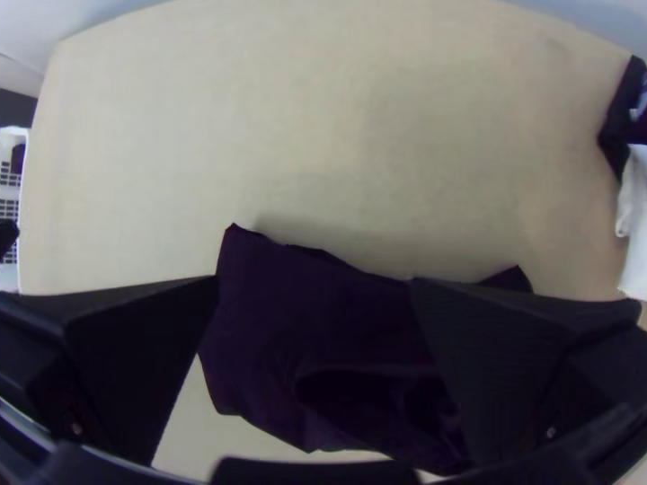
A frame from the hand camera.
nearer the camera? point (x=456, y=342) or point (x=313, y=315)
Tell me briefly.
Going with point (x=456, y=342).
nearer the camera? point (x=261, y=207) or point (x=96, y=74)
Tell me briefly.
Going with point (x=261, y=207).
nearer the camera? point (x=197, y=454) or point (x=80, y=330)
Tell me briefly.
Going with point (x=80, y=330).
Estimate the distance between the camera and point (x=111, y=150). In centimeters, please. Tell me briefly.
33cm from the camera.
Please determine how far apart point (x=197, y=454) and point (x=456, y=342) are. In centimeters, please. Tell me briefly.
Roughly 45cm.
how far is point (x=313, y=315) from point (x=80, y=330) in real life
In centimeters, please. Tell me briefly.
About 21cm, straight-line.
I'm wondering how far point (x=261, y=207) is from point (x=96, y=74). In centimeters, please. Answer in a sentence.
The distance is about 38cm.
